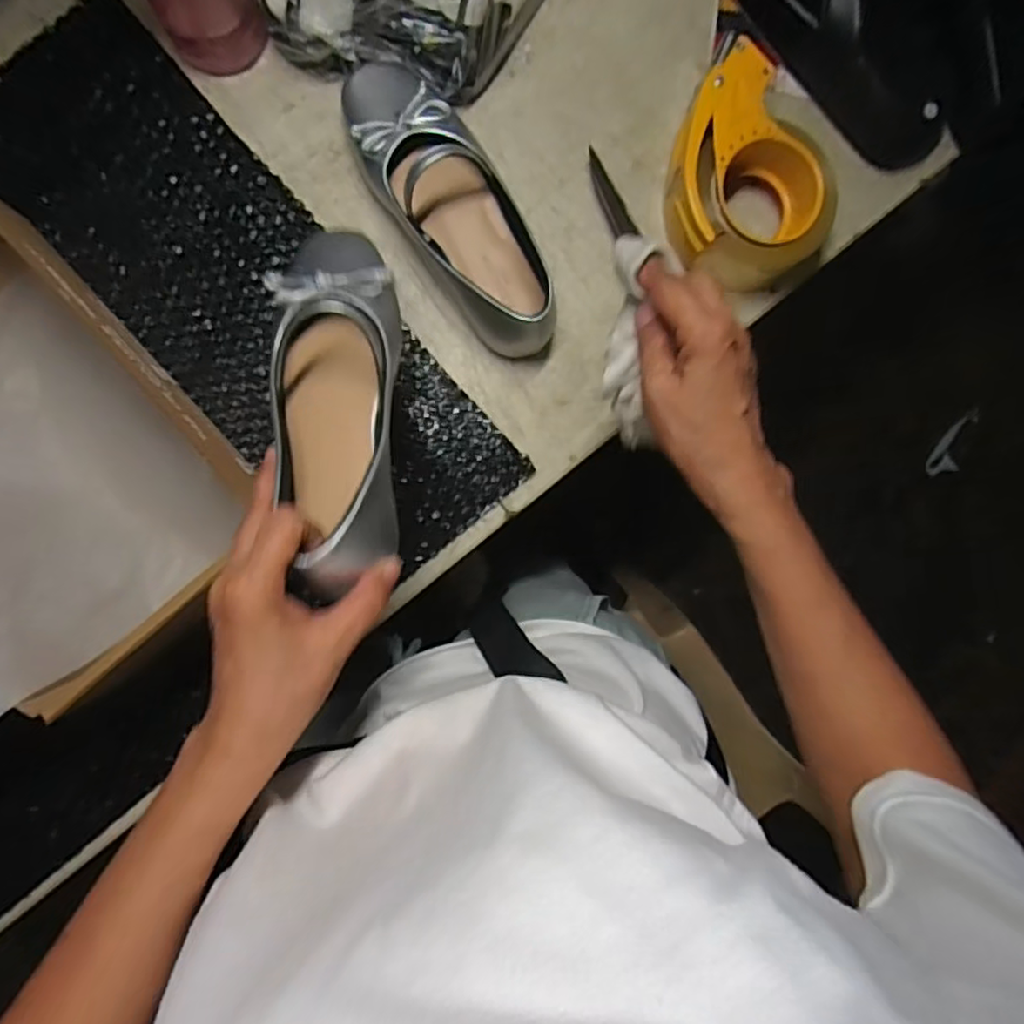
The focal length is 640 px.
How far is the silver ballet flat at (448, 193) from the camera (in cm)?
47.6
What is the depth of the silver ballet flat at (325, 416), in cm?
38.0
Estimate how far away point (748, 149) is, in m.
0.47
